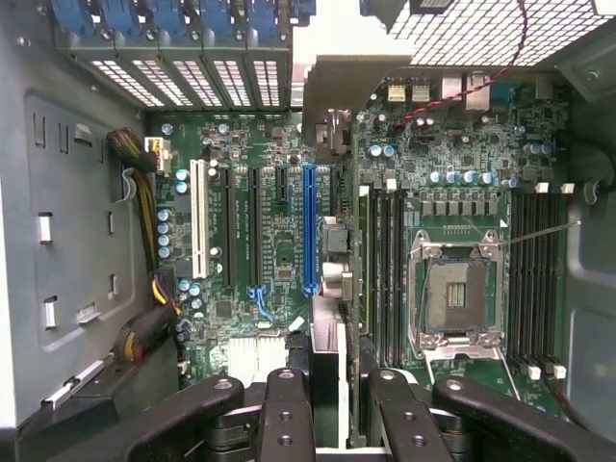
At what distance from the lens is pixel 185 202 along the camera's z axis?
0.920 ft

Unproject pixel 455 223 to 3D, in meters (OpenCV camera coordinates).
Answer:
(0.117, -0.009, 0.297)

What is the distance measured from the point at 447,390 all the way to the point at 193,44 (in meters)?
0.176

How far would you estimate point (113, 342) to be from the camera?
0.748 ft

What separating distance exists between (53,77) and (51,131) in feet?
0.082

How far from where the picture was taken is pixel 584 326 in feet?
0.946

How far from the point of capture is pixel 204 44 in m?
0.176

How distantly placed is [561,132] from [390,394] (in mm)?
295

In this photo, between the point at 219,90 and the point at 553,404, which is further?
the point at 553,404

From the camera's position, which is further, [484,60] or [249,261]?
[249,261]

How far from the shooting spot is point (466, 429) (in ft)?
0.315

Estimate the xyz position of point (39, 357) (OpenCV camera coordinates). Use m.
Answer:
(-0.115, 0.052, 0.161)

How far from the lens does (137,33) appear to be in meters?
0.171

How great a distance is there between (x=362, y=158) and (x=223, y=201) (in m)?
0.110

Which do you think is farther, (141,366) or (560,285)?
(560,285)

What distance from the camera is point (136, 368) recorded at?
0.696ft

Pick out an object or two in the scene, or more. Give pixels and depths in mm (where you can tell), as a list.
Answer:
- empty processor socket (457, 290): 299 mm
- gpu (332, 261)

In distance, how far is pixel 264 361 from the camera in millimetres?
291
